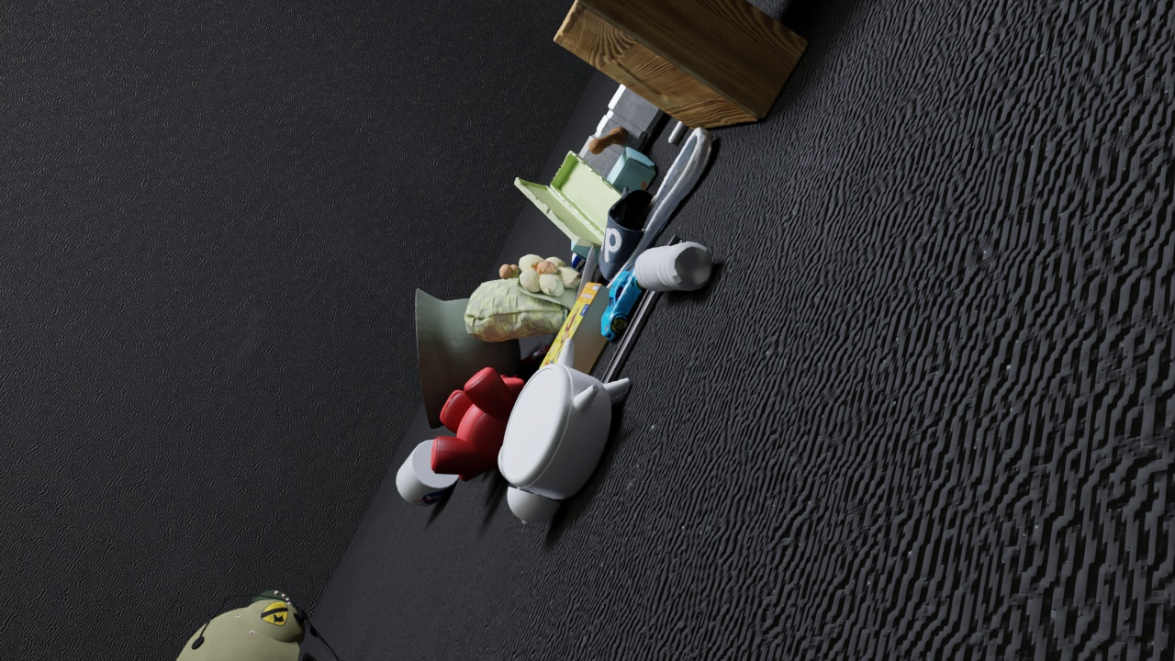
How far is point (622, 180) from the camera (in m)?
1.27
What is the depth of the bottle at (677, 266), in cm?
81.6
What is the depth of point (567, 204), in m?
1.19
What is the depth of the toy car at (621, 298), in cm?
96.5
